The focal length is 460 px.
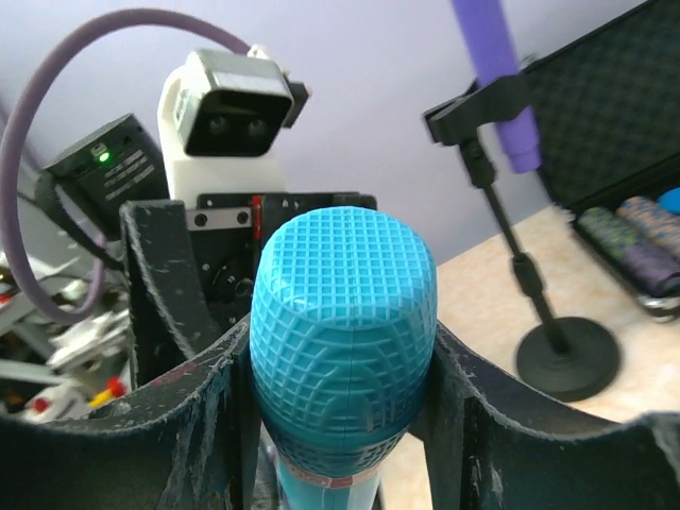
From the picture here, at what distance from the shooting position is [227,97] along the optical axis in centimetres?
18.7

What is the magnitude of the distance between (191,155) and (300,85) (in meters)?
0.06

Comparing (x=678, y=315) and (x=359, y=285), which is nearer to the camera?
(x=359, y=285)

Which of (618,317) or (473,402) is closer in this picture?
(473,402)

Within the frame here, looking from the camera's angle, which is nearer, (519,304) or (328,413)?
(328,413)

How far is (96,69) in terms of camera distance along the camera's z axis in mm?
660

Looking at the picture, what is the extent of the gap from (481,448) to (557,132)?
2.146 ft

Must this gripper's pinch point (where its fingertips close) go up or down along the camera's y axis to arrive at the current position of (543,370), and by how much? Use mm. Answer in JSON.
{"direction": "down", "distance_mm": 101}

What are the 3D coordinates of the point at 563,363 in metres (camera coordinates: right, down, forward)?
(0.235, 0.114, 0.471)

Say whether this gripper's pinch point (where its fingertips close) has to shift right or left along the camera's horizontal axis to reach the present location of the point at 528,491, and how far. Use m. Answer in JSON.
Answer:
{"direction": "right", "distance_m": 0.022}

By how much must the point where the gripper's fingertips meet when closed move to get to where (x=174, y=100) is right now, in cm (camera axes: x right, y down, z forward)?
(-7.3, -8.8, 5.2)

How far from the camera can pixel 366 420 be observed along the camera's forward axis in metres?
0.09

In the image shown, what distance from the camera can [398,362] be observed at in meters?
0.09

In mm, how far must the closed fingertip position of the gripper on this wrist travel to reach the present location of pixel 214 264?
93

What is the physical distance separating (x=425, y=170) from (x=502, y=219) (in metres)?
0.36

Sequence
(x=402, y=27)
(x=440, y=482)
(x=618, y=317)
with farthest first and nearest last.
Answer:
(x=402, y=27), (x=618, y=317), (x=440, y=482)

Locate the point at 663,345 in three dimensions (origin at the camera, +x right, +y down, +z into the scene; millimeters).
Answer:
(325, 91, 444)

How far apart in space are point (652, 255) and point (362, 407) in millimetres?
515

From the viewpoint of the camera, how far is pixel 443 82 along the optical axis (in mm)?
693

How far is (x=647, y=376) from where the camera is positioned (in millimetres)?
429

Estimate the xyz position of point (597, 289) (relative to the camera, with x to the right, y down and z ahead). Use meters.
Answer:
(0.314, 0.042, 0.546)

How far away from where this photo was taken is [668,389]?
408mm

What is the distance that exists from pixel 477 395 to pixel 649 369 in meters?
0.46

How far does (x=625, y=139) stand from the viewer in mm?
612

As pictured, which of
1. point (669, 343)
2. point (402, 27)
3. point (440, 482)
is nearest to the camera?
point (440, 482)

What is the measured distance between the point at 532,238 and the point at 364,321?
68.1 cm

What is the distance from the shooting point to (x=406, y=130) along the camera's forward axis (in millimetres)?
722
